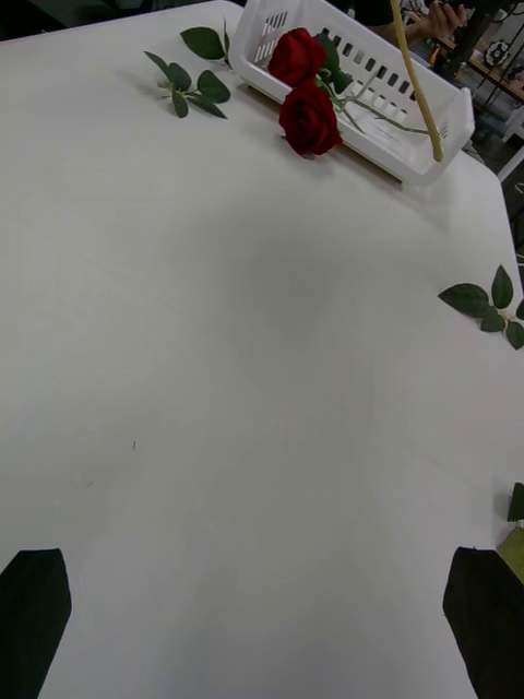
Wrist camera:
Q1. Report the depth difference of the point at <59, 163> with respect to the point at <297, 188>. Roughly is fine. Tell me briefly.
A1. Just about -15 centimeters.

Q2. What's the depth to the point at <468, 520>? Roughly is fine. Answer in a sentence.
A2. The camera is 33 centimeters from the point at <468, 520>.

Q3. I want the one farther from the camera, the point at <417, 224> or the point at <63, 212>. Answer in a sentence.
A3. The point at <417, 224> is the farther one.

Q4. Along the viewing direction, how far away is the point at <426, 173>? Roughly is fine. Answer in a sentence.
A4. The point at <426, 173> sits about 64 centimeters away.

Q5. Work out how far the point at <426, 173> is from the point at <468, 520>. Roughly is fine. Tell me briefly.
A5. Best guess: 51 centimeters.

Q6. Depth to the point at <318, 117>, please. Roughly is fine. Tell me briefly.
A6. Close to 57 centimeters.

